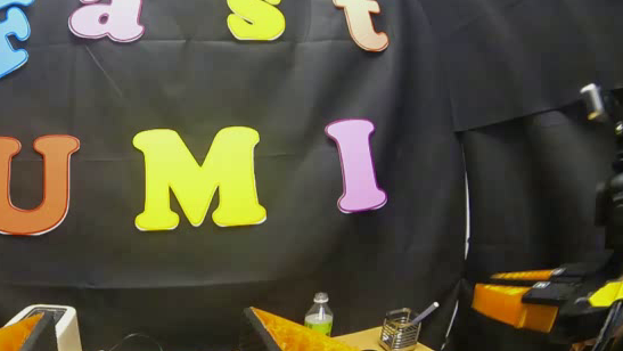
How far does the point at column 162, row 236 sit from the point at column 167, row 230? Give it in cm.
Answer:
Measured in 3D, the distance from the point at column 167, row 230 to the point at column 162, row 236 is 2.3 centimeters.
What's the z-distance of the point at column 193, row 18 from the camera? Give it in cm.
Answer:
Looking through the camera, the point at column 193, row 18 is about 96.8 centimeters away.
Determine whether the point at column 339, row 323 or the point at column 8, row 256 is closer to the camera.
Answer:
From the camera's viewpoint, the closer of the point at column 339, row 323 and the point at column 8, row 256 is the point at column 8, row 256.
